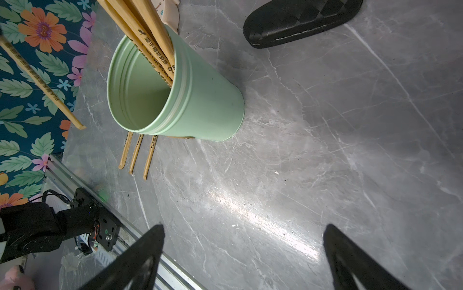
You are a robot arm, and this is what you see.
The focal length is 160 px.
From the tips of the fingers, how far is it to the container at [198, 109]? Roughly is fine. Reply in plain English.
Estimated at 5 inches.
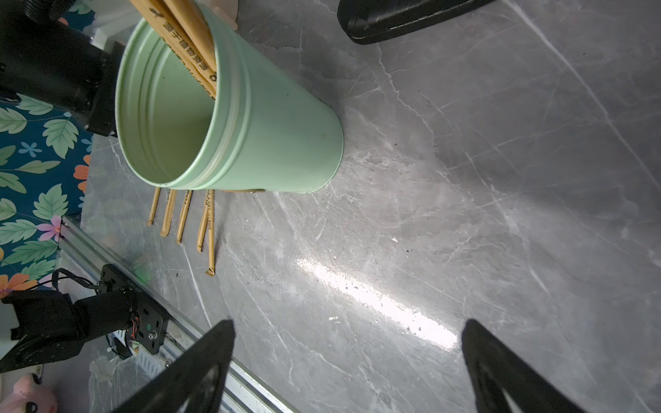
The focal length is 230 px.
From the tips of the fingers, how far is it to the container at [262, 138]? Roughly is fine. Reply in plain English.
Estimated at 5 inches.
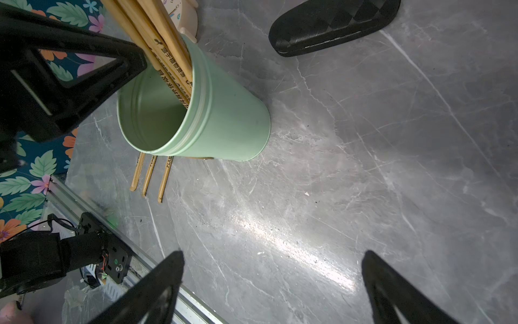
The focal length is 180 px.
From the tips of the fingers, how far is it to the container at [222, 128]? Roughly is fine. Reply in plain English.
Estimated at 5 inches.
